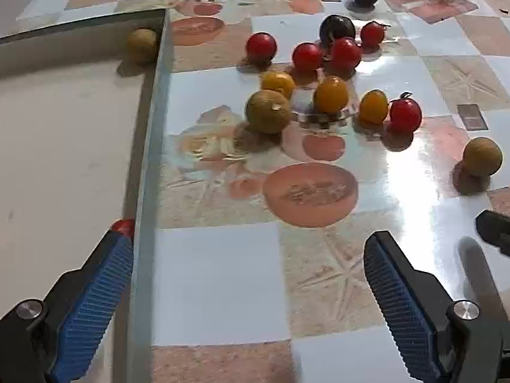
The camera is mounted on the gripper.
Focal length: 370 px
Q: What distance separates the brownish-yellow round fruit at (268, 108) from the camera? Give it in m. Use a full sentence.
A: The camera is separated from the brownish-yellow round fruit at (268, 108) by 0.205 meters.
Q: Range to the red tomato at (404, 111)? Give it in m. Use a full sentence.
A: From the viewpoint of this photo, the red tomato at (404, 111) is 0.207 meters away.
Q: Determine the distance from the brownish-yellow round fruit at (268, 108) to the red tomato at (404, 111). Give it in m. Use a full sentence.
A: Going straight from the brownish-yellow round fruit at (268, 108) to the red tomato at (404, 111) covers 0.083 meters.
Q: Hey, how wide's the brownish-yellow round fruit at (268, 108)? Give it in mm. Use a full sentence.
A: In reality, the brownish-yellow round fruit at (268, 108) is 26 millimeters wide.
